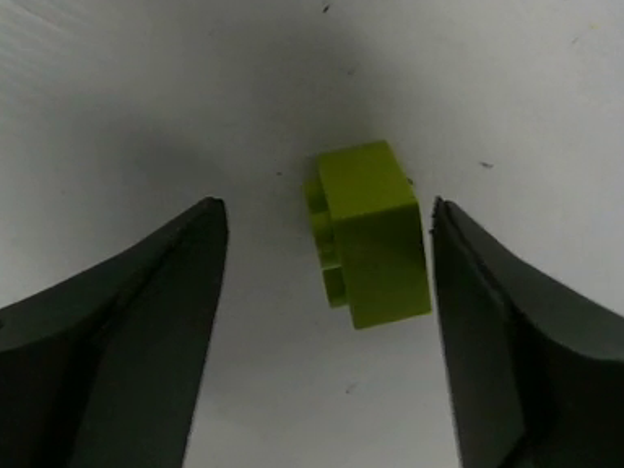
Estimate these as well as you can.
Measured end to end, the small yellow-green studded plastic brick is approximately 0.04 meters.
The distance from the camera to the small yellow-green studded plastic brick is 0.14 meters.
